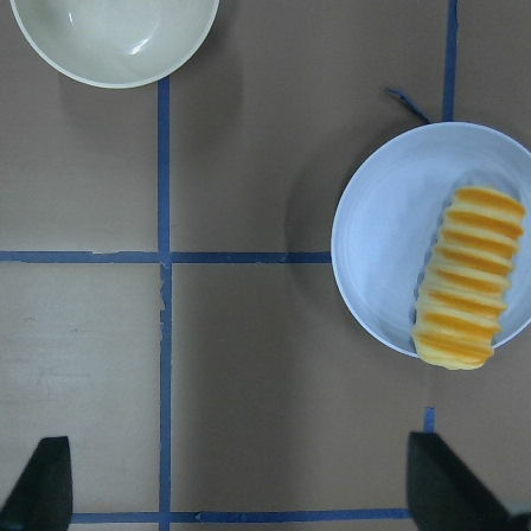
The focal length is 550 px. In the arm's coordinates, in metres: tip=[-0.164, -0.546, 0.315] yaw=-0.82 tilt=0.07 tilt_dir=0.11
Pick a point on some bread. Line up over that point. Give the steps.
Bread: pixel (467, 275)
Where the gripper would land: (195, 293)
Offset right in the image ≈ 0.215 m
Offset up in the image ≈ 0.016 m
Image right, in the arm's axes = (cos(yaw), sin(yaw)) = (cos(-0.82), sin(-0.82)) = (0.682, -0.731)
Image up, in the arm's axes = (-sin(yaw), cos(yaw)) = (0.731, 0.682)
Move = offset right * image right + offset up * image up = 0.215 * (0.682, -0.731) + 0.016 * (0.731, 0.682) = (0.158, -0.146) m
Target = tip + move = (-0.164, -0.546) + (0.158, -0.146) = (-0.006, -0.692) m
Distance to move = sqrt(0.158^2 + (-0.146)^2) = 0.215 m
Lined up before the move (within 0.02 m)? 0.215 >= 0.02, so no
